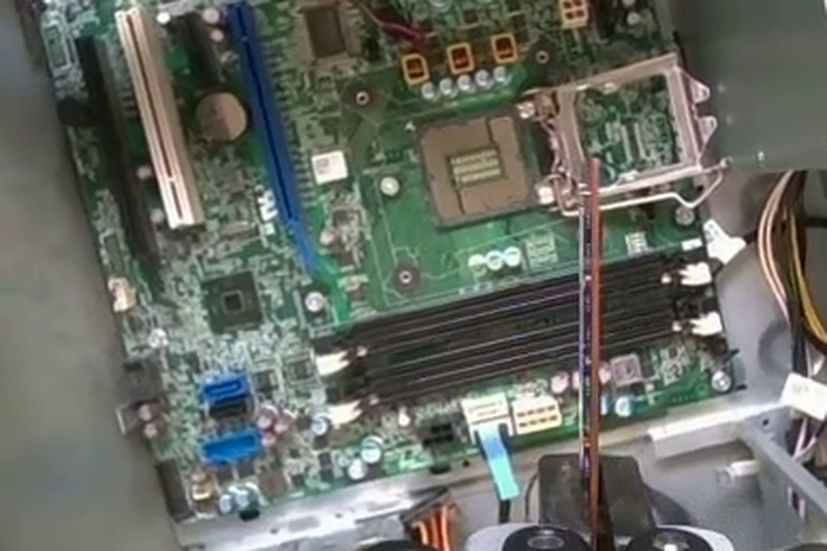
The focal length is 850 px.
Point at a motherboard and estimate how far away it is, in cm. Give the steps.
Location: (330, 201)
Endpoints: (96, 239), (696, 110)
Apparent size = sqrt((696 - 96)^2 + (239 - 110)^2) = 614 px
Real size ≈ 24.6 cm
Distance = focal length * real size / apparent size = 850 * 24.6 / 614 = 34.1 cm
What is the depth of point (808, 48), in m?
0.22
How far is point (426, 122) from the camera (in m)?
0.34
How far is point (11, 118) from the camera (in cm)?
31.0
